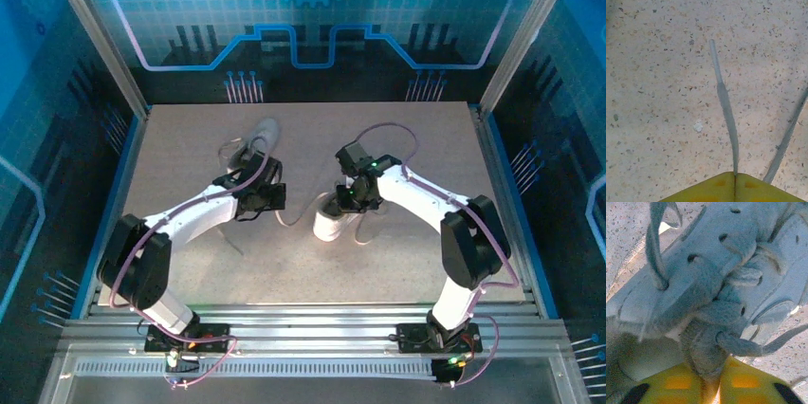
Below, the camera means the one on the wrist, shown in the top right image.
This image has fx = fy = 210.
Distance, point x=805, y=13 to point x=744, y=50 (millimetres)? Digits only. 73
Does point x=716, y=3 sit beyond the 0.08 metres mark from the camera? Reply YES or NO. YES
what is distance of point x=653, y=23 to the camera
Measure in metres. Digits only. 0.183
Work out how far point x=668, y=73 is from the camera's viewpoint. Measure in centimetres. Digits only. 18.1
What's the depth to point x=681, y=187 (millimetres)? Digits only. 174
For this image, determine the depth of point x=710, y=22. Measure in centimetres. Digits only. 18.8
